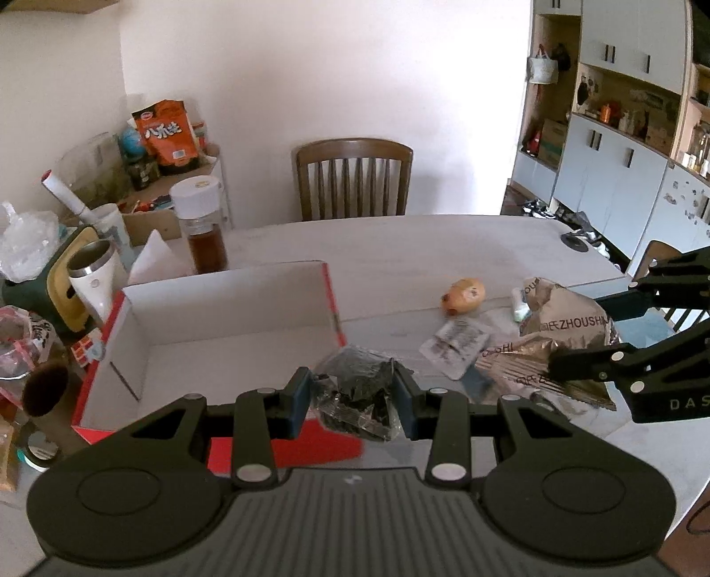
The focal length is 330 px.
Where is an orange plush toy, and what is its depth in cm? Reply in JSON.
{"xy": [464, 297], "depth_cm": 46.2}
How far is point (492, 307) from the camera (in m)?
0.51
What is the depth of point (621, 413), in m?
0.33
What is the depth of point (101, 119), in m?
0.71
